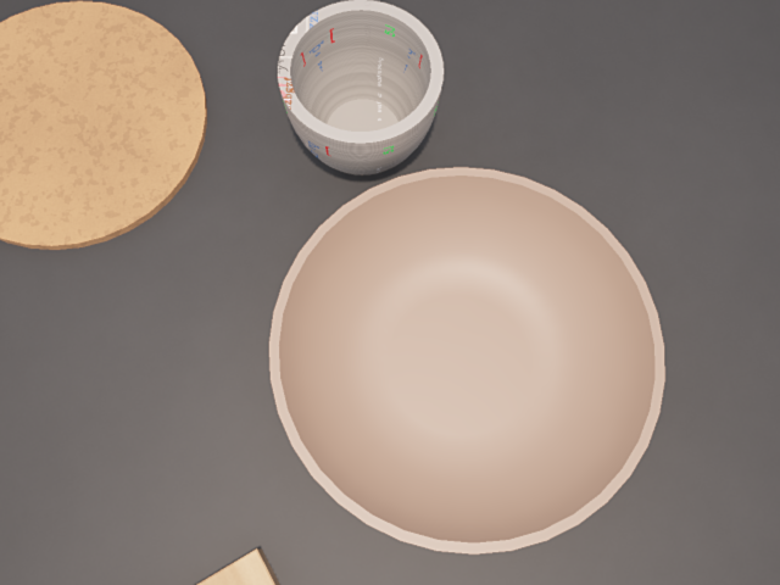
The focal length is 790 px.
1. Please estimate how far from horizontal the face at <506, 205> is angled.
56 deg
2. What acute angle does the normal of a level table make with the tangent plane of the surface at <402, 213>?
36 deg
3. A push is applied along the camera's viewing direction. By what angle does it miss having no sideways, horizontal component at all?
18 deg
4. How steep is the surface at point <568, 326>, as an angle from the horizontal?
30 deg
